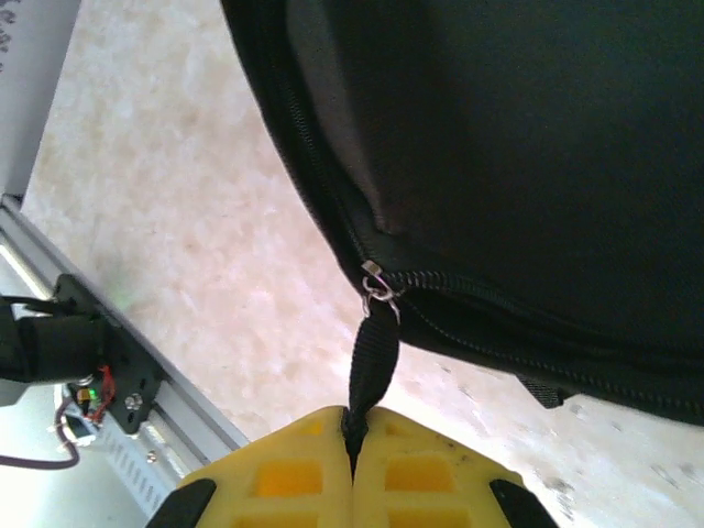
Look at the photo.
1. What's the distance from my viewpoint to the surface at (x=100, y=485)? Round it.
41 cm from the camera.
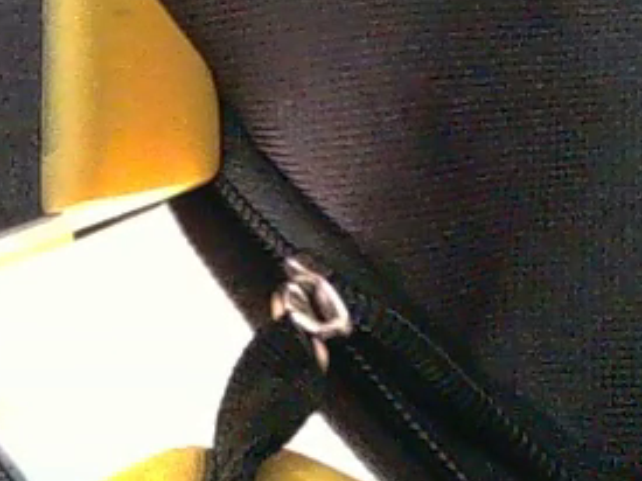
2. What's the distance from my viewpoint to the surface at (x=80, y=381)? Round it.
36 cm from the camera.
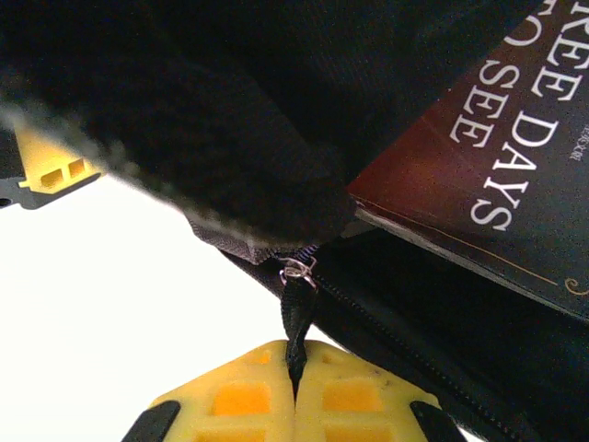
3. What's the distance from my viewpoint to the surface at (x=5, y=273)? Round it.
40 cm from the camera.
